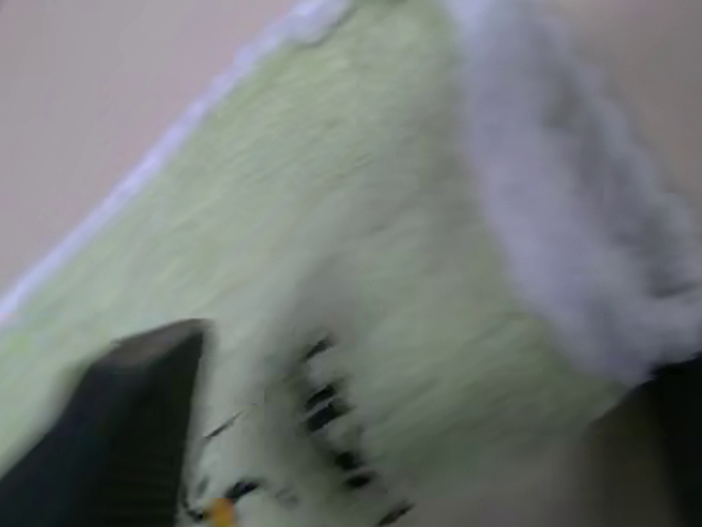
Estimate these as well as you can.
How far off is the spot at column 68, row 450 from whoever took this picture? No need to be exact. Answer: ~0.07 m.
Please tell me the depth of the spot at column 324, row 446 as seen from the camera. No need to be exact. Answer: ~0.11 m.
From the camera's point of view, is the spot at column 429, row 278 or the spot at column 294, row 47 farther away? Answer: The spot at column 294, row 47.
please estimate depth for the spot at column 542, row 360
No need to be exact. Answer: ~0.09 m.
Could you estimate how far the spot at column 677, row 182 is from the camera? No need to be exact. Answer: ~0.09 m.
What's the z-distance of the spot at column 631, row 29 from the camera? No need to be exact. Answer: ~0.10 m.
